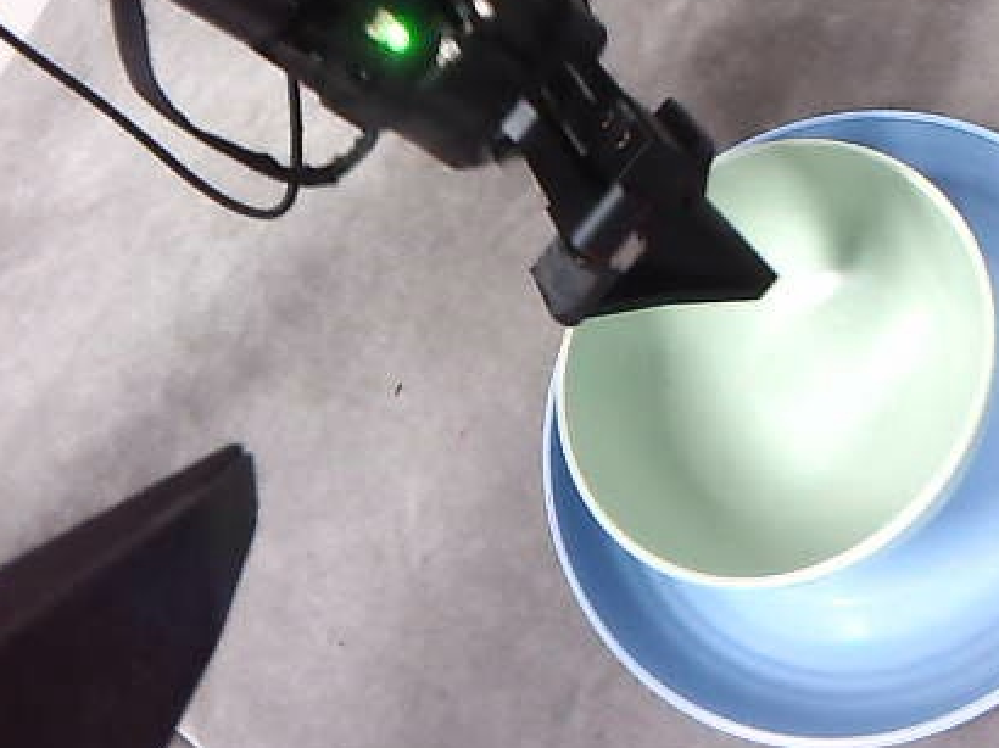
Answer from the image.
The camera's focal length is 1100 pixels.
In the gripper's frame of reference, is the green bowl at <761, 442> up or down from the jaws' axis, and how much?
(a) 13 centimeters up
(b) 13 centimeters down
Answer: b
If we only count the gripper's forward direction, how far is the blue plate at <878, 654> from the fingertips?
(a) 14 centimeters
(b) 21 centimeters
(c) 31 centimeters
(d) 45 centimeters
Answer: a
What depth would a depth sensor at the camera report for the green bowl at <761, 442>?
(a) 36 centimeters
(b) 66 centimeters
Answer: a
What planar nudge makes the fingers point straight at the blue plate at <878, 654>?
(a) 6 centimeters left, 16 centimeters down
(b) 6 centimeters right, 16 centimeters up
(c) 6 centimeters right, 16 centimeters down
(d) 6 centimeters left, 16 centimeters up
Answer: c
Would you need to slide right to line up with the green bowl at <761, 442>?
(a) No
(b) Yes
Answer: b
